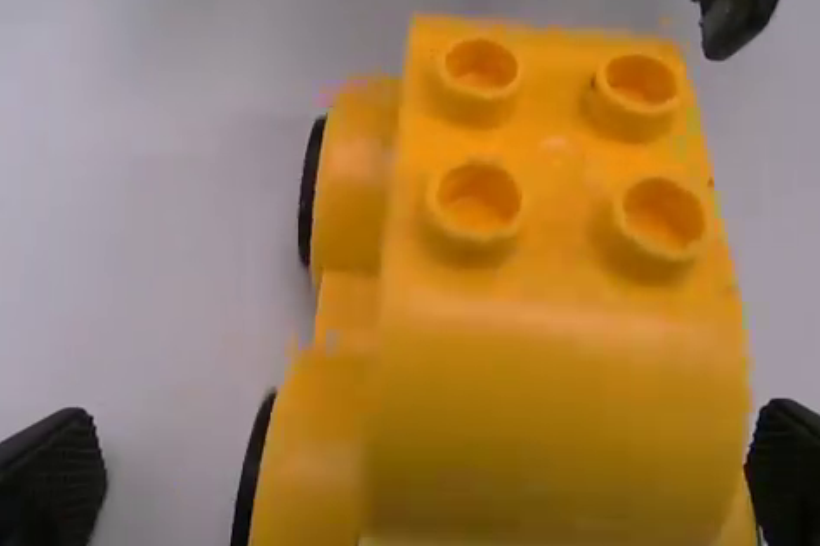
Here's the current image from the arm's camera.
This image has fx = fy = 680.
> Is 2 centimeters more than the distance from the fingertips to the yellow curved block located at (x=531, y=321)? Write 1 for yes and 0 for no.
0
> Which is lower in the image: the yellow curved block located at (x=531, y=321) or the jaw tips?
the jaw tips
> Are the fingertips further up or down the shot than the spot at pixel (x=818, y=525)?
up
